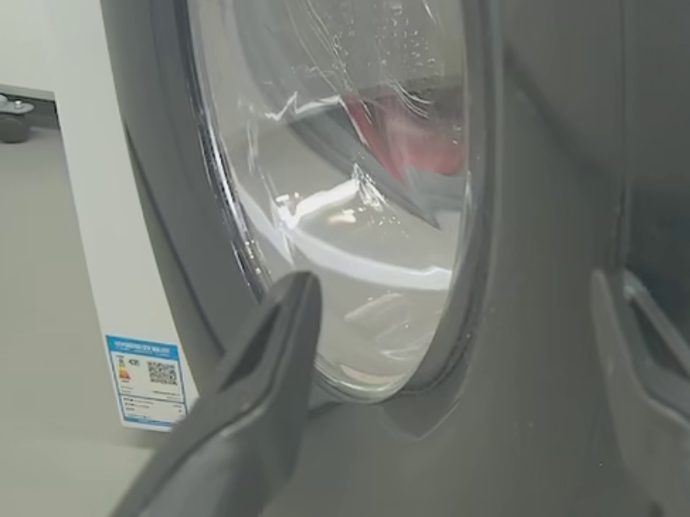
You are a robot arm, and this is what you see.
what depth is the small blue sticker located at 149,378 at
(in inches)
24.8 inches

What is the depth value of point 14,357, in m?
0.767 meters

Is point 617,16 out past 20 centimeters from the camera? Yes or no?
No

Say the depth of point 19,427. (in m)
0.696 meters

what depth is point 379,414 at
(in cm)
20.9 centimeters

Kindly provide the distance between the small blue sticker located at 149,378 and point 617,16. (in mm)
583 millimeters

